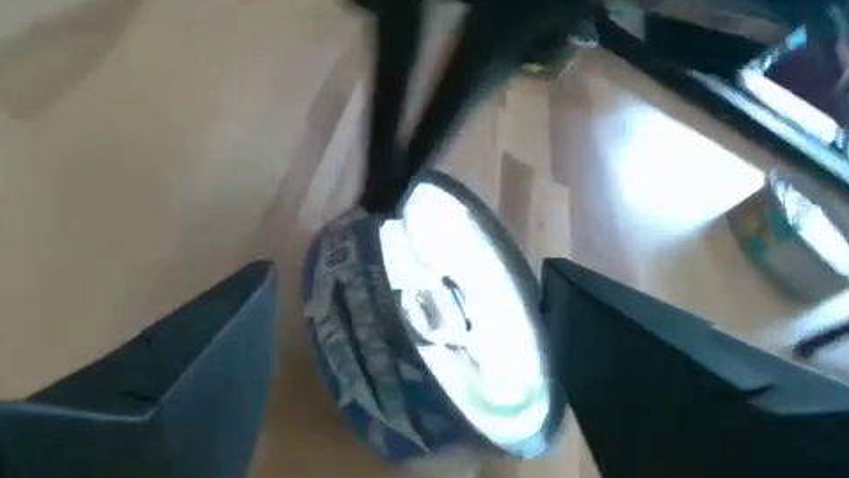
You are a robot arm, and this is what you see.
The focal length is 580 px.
The albacore tuna can is located 1.6 in from the end effector's fingertips.
